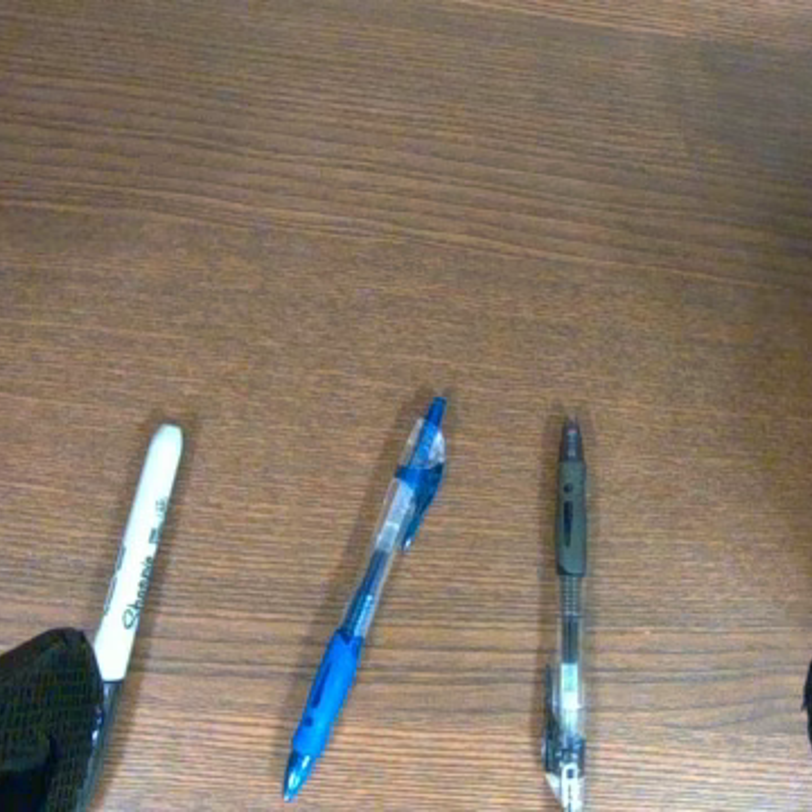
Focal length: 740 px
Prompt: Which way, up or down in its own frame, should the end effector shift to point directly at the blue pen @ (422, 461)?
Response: Down

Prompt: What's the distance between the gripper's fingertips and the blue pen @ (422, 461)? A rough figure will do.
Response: 167 mm

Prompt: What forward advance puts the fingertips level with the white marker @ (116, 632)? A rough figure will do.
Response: 112 mm

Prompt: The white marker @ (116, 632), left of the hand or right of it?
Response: Left

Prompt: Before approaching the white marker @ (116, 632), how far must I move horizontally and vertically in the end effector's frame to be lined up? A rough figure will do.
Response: Left by 115 mm, then down by 100 mm

